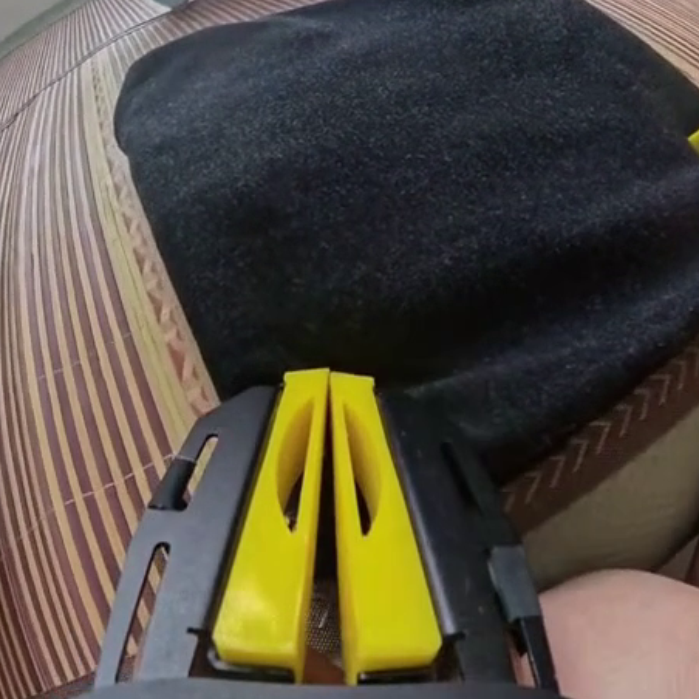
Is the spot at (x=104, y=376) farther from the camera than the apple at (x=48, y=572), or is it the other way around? not found
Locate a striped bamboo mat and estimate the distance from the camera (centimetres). (x=50, y=269), 28 cm
